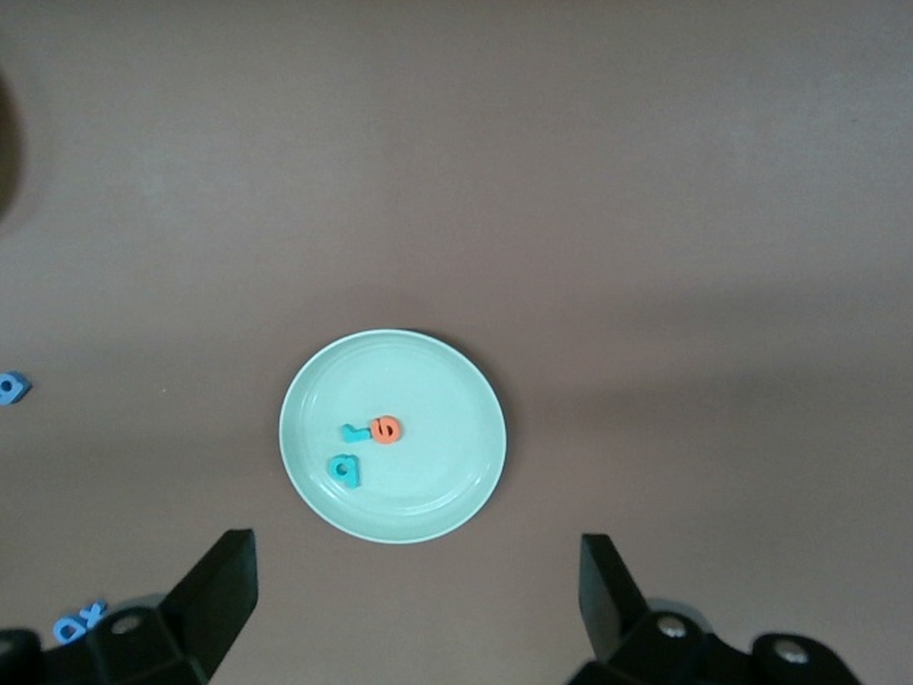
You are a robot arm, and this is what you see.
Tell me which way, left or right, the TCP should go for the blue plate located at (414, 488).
left
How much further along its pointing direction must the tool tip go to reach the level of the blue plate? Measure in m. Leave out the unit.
0.336
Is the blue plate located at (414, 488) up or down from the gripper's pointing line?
down
